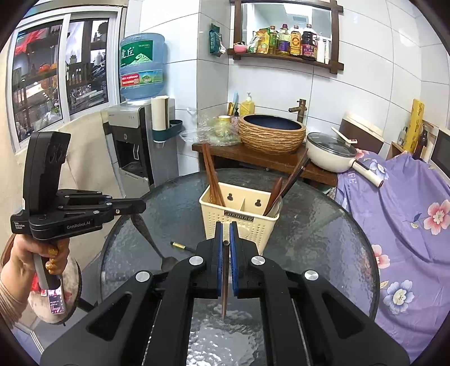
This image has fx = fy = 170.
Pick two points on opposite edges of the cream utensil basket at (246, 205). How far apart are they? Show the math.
Actual size ≈ 13.6 cm
Edge pixels: (200, 204), (273, 226)
Apparent size = √((273 - 200)² + (226 - 204)²) = 76 px
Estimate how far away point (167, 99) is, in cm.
73.9
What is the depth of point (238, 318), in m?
0.255
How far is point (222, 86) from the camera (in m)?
1.075
